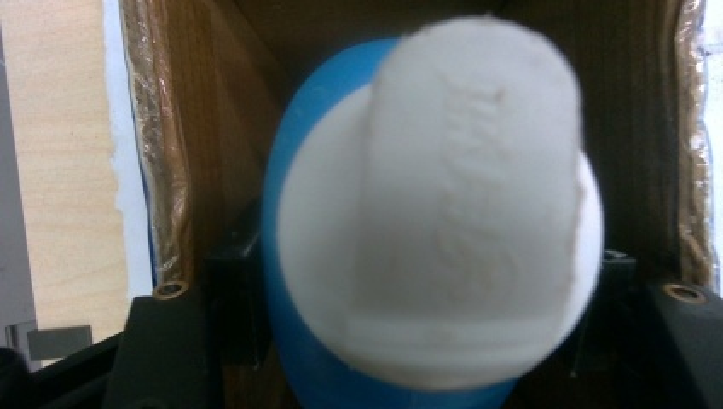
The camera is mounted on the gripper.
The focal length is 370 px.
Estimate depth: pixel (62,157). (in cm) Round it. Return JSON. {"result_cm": 25}
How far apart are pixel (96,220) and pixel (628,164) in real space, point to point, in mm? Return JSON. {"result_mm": 293}
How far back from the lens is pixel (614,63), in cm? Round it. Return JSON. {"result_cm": 8}
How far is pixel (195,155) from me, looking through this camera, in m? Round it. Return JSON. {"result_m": 0.08}
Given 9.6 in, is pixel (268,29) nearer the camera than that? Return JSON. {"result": true}
